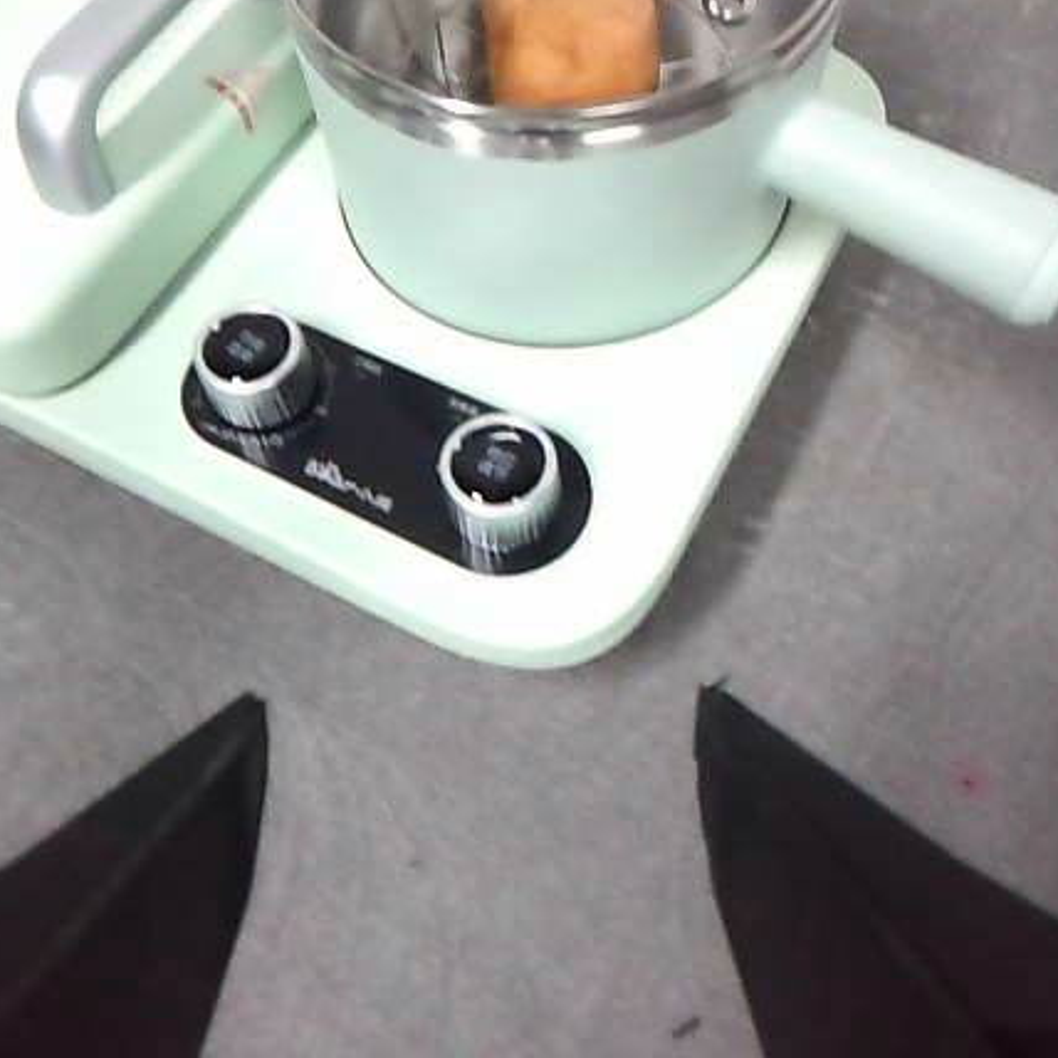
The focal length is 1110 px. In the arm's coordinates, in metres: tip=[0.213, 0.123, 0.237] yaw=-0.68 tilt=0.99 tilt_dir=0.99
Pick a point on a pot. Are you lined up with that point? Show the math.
Pot: at (589, 223)
Spot straight below the gripper: (580, 1036)
Error right in the image ≈ 0.016 m
Error up in the image ≈ 0.175 m
Image right, in the arm's axes = (cos(yaw), sin(yaw)) = (cos(-0.68), sin(-0.68)) = (0.778, -0.629)
Image up, in the arm's axes = (-sin(yaw), cos(yaw)) = (0.629, 0.778)
Move = error right * image right + error up * image up = 0.016 * (0.778, -0.629) + 0.175 * (0.629, 0.778) = (0.123, 0.126) m
New position = tip + move = (0.213, 0.123) + (0.123, 0.126) = (0.336, 0.249) m
Length of the move = sqrt(0.123^2 + 0.126^2) = 0.176 m
Lined up (within 0.02 m)? 0.176 >= 0.02, so no
